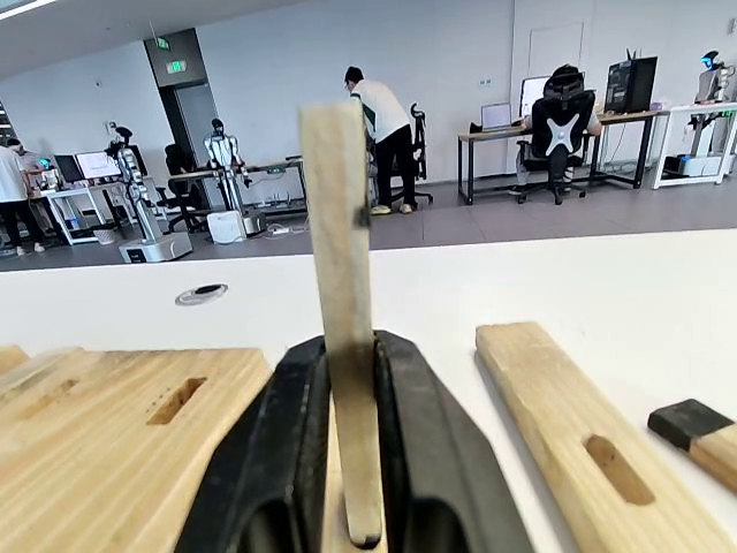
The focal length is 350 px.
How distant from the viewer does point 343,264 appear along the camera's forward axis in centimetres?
8.0

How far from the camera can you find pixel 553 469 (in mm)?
137

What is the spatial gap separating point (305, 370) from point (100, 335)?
37.1 centimetres

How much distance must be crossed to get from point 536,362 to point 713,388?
0.097 meters

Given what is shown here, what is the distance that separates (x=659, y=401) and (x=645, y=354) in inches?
1.80

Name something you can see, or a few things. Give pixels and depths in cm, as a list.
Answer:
- upright crossbar (343,288): 8.1 cm

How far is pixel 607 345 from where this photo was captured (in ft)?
0.759

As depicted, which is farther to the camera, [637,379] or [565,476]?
[637,379]

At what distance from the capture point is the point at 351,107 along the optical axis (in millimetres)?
73

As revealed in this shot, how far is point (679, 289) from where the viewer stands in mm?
283

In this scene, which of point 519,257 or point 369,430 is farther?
point 519,257

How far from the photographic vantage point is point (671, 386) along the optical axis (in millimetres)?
192

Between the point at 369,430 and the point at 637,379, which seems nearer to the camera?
the point at 369,430

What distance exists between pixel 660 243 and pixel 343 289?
0.434 meters

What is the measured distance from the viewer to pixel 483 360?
0.753 feet

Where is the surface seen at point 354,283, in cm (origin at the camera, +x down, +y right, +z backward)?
(-0.6, -0.2, -8.1)

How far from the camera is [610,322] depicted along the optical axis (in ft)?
0.837

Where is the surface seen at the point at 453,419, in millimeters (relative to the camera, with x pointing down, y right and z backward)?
(20, 16, -63)
